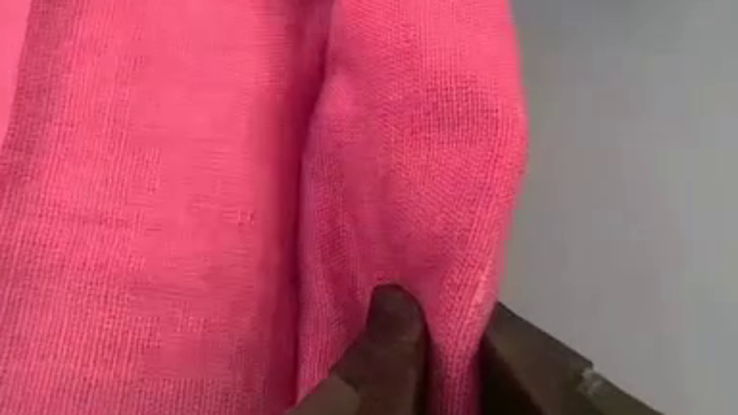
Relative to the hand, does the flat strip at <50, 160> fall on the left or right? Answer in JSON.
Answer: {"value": "left"}
